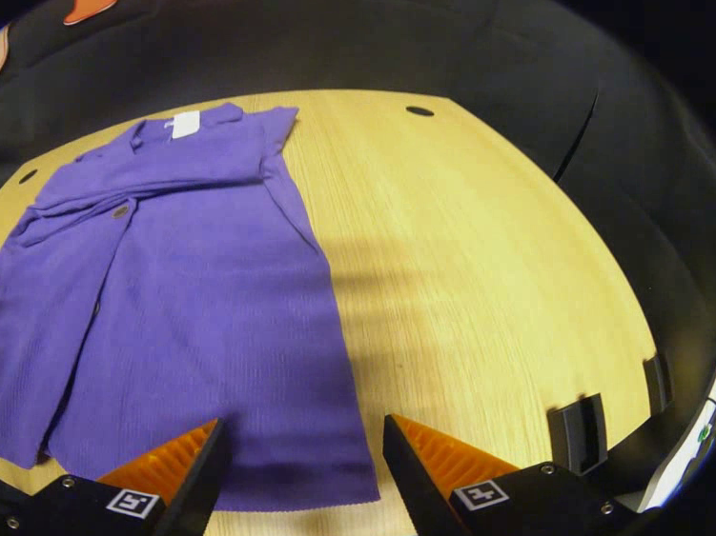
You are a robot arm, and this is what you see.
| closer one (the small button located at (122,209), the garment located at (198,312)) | the garment |
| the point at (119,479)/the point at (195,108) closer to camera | the point at (119,479) |
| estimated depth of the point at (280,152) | 340 mm |
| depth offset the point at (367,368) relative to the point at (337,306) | -28 mm |
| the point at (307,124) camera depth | 418 mm |
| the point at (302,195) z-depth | 291 mm |
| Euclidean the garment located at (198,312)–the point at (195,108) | 554 mm |
